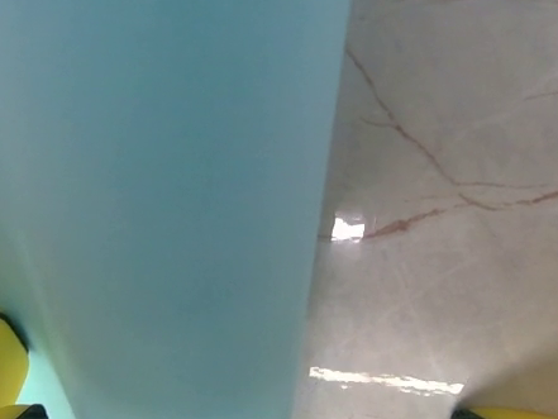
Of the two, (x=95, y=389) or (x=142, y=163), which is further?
(x=95, y=389)

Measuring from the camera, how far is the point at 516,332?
0.08m

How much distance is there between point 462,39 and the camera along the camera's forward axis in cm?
6.1

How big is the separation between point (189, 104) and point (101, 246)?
0.098 ft

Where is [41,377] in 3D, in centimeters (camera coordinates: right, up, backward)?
(-5.6, -4.0, -11.1)

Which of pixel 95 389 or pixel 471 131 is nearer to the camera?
pixel 471 131

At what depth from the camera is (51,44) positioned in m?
0.07

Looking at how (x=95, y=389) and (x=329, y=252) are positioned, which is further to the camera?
(x=95, y=389)

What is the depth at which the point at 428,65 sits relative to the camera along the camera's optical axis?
63 millimetres

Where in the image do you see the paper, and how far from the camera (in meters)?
[141, 189], 0.073 meters

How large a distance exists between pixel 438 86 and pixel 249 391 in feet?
0.21

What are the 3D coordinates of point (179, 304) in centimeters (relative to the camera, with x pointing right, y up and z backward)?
(-1.7, -1.6, -8.2)

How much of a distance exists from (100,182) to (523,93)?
59 millimetres

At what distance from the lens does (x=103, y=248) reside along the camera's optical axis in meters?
0.08

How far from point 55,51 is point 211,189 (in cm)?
2.8

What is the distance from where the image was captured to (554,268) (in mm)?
72

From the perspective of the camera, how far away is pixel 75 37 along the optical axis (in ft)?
0.21

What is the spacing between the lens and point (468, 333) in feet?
0.26
